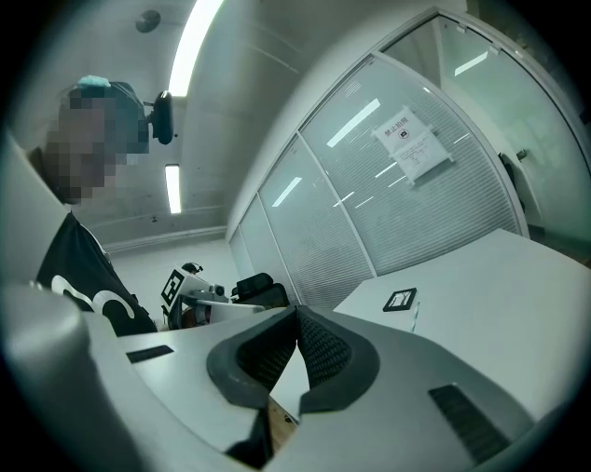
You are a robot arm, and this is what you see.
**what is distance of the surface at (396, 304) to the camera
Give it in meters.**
0.46 meters

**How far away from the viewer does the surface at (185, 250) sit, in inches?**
115 inches

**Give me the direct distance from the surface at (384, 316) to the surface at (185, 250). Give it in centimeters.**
390 centimeters

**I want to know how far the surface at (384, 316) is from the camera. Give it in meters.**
0.45 meters

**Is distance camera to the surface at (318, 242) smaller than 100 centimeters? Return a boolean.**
false

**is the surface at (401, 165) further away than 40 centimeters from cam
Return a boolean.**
true

